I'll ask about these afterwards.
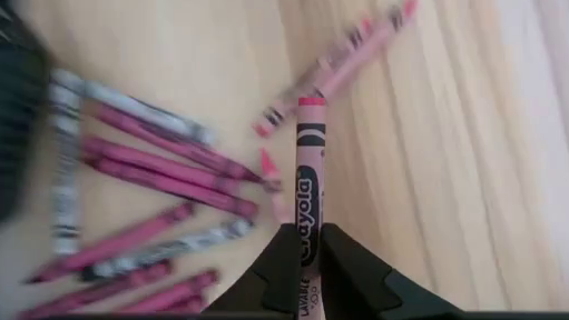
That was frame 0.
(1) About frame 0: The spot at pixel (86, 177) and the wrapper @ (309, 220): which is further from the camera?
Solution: spot at pixel (86, 177)
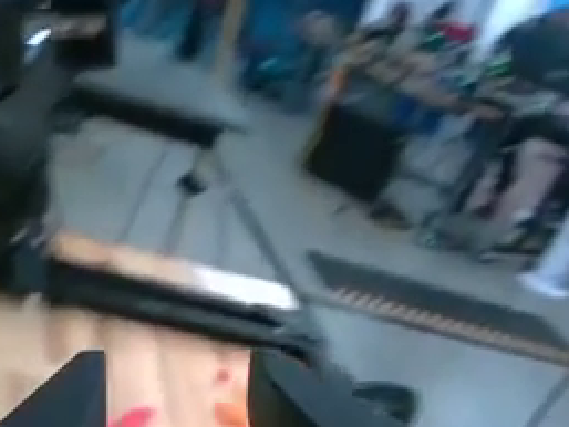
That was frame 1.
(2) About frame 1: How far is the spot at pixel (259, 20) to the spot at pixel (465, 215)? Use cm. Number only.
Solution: 190
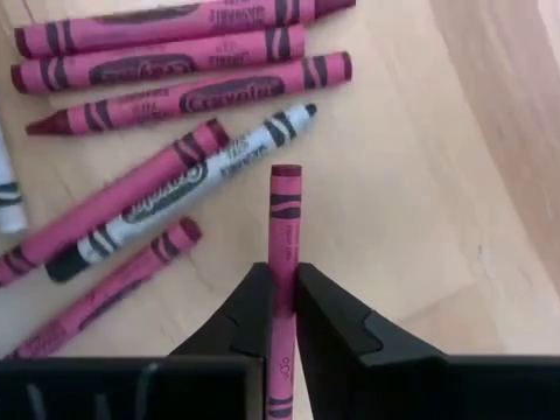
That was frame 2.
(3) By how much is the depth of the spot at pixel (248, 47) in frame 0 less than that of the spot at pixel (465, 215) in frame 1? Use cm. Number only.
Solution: 480
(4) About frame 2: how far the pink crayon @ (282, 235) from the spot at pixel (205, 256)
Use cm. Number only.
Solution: 3
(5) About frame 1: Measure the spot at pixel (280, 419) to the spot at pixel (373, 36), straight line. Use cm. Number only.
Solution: 509
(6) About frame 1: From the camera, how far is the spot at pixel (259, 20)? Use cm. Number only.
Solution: 513
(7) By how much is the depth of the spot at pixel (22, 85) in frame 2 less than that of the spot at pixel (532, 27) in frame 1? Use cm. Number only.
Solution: 473
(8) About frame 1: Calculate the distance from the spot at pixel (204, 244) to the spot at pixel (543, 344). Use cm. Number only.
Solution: 179
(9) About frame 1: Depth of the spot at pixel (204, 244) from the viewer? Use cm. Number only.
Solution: 331
